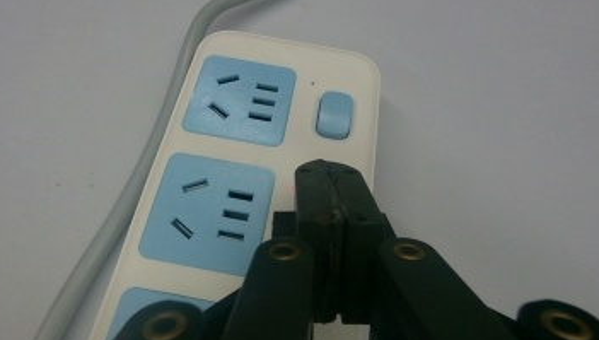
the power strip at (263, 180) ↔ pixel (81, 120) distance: 9 centimeters
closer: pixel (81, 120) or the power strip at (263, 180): the power strip at (263, 180)
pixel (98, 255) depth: 12 centimeters
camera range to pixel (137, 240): 10 centimeters
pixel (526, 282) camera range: 14 centimeters
